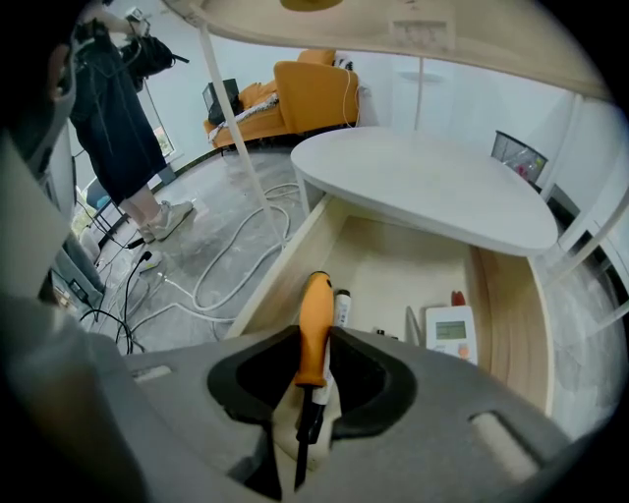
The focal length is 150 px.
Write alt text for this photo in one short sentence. A gripper holds an orange-handled screwdriver in front of an open drawer under a white tabletop.
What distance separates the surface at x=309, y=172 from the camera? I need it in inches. 5.1 inches from the camera.
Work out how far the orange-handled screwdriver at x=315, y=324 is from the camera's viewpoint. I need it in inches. About 4.0 inches.
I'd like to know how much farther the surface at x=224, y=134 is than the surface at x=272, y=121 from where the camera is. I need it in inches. Roughly 16.6 inches.
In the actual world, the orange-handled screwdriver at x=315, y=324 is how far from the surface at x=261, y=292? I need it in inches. Approximately 1.8 inches.
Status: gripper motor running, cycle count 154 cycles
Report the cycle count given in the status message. 154 cycles
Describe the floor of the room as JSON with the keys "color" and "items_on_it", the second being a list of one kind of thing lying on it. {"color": "grey", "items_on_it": ["cables"]}
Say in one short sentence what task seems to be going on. The gripper seems to be picking up a screwdriver from the drawer or putting it in.
